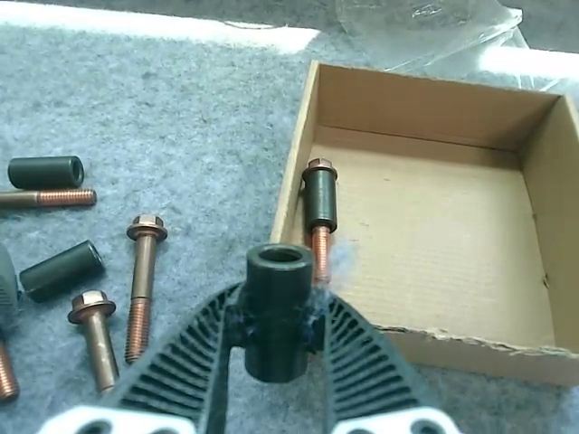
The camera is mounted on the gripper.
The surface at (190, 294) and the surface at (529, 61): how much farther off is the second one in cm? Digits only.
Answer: 12.7
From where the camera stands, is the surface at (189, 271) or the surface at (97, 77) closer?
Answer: surface at (189, 271)
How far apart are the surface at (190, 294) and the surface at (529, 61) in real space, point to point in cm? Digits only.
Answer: 32.3
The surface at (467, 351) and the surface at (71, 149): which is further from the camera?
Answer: surface at (71, 149)
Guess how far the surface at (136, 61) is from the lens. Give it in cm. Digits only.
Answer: 31.0
